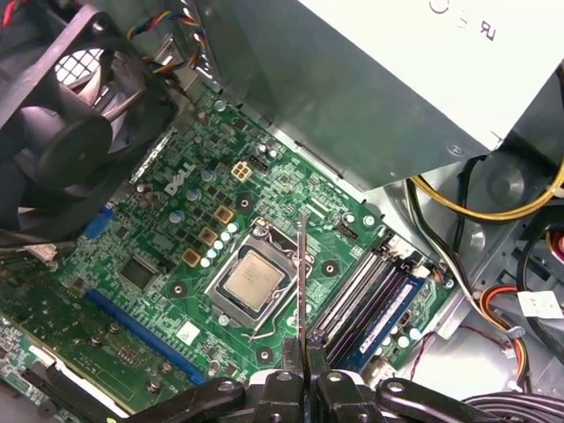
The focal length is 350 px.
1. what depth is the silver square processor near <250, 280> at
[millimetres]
237 millimetres
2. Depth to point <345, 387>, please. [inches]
3.8 inches
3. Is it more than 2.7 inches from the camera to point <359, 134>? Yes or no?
yes
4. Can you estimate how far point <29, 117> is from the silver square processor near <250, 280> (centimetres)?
15.5 centimetres
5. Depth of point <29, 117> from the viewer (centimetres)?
12.4 centimetres
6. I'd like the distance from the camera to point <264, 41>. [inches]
5.7 inches
